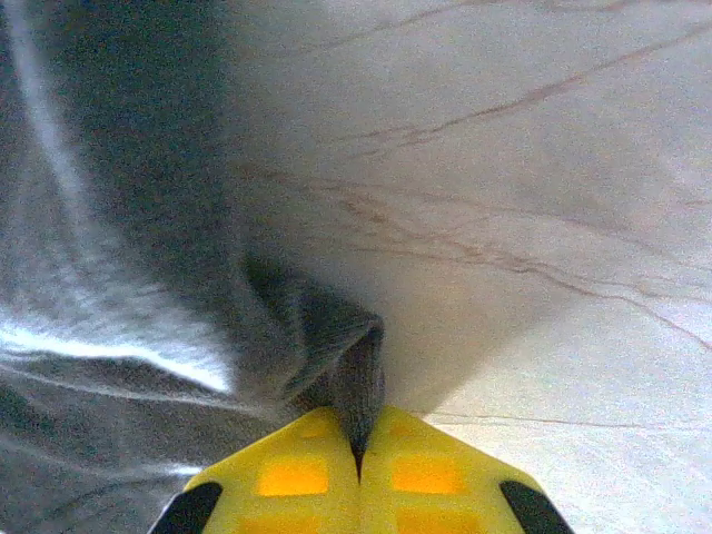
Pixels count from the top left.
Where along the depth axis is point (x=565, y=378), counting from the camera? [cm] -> 7.7 centimeters
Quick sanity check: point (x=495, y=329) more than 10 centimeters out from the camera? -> No
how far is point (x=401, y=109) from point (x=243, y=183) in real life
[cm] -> 2.6 centimeters
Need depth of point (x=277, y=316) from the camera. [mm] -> 70 millimeters
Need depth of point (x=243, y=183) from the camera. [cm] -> 6.4 centimeters
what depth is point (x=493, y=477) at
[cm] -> 6.2 centimeters
